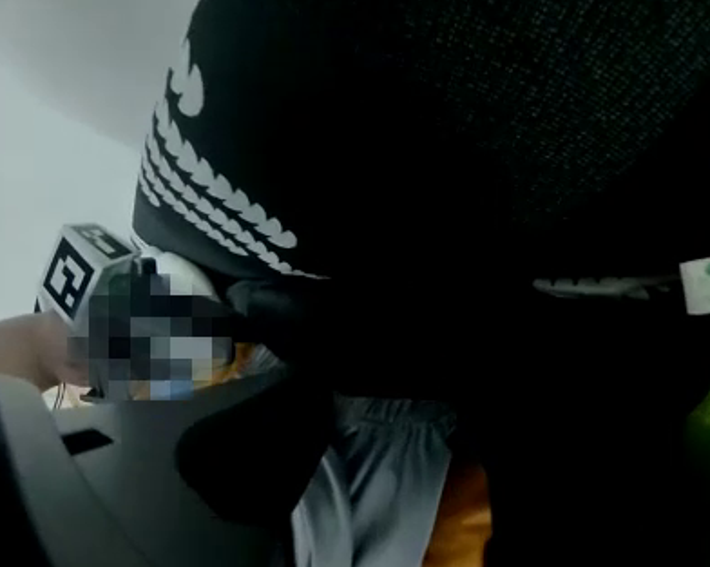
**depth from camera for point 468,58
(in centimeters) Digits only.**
6.6

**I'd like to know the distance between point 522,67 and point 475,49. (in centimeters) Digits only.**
1.7

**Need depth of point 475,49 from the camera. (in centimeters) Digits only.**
6.2

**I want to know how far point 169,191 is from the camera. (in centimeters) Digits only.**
27.7

